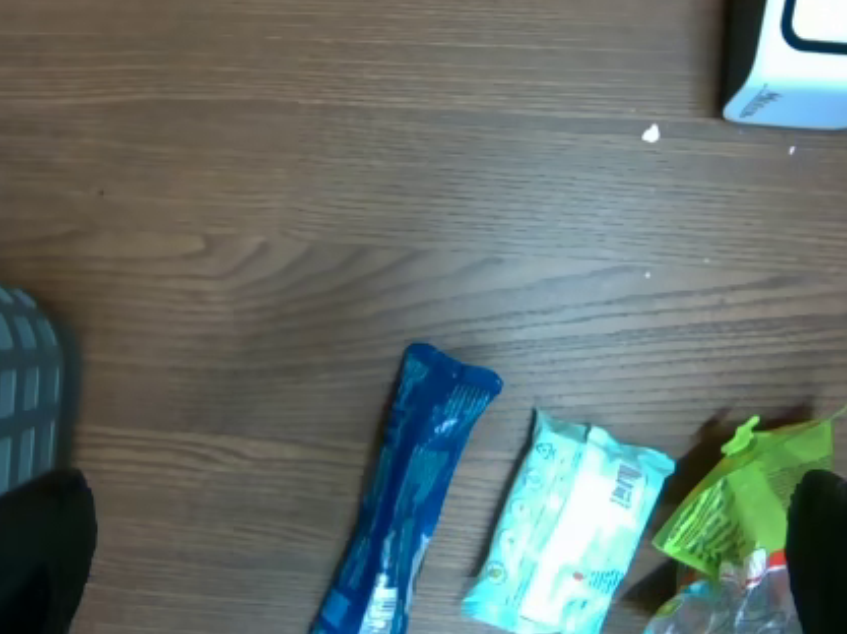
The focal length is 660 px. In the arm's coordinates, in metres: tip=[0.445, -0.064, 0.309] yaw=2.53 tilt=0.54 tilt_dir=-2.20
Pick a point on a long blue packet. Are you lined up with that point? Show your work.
Long blue packet: at (449, 391)
Going straight down, the gripper lands at: (422, 375)
Error right in the picture ≈ 0.017 m
Error up in the picture ≈ -0.008 m
Picture right, in the arm's axes = (cos(yaw), sin(yaw)) = (cos(2.53), sin(2.53)) = (-0.819, 0.574)
Picture up, in the arm's axes = (-sin(yaw), cos(yaw)) = (-0.574, -0.819)
Move = error right × picture right + error up × picture up = 0.017 × (-0.819, 0.574) + (-0.008) × (-0.574, -0.819) = (-0.009, 0.016) m
Target = tip + move = (0.445, -0.064) + (-0.009, 0.016) = (0.436, -0.048) m
Length of the move = √((-0.009)² + 0.016²) = 0.018 m
Lined up (within 0.02 m)? 0.018 < 0.02, so yes
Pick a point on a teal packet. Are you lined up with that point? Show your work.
Teal packet: at (588, 482)
Going straight down, the gripper lands at: (422, 375)
Error right in the picture ≈ 0.095 m
Error up in the picture ≈ -0.059 m
Picture right, in the arm's axes = (cos(yaw), sin(yaw)) = (cos(2.53), sin(2.53)) = (-0.819, 0.574)
Picture up, in the arm's axes = (-sin(yaw), cos(yaw)) = (-0.574, -0.819)
Move = error right × picture right + error up × picture up = 0.095 × (-0.819, 0.574) + (-0.059) × (-0.574, -0.819) = (-0.044, 0.103) m
Target = tip + move = (0.445, -0.064) + (-0.044, 0.103) = (0.401, 0.039) m
Length of the move = √((-0.044)² + 0.103²) = 0.112 m
Lined up (within 0.02 m)? 0.112 ≥ 0.02, so no
